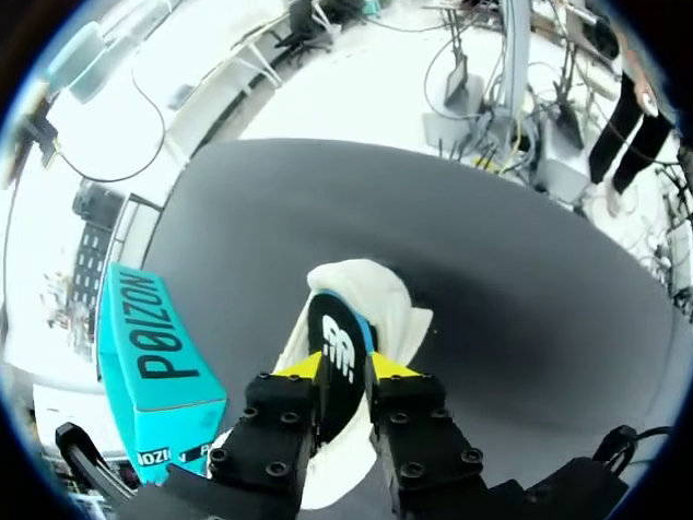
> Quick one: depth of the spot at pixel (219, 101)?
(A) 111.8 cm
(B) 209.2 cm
(B) 209.2 cm
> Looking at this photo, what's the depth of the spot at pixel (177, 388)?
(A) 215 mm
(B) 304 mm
(A) 215 mm
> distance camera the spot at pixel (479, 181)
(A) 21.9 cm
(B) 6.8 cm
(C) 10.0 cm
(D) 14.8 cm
(A) 21.9 cm
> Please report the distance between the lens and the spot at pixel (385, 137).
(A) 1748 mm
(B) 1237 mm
(B) 1237 mm
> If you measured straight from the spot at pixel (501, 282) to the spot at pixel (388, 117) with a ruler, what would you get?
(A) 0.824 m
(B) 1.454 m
(B) 1.454 m
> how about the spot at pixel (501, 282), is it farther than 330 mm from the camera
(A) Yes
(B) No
(B) No
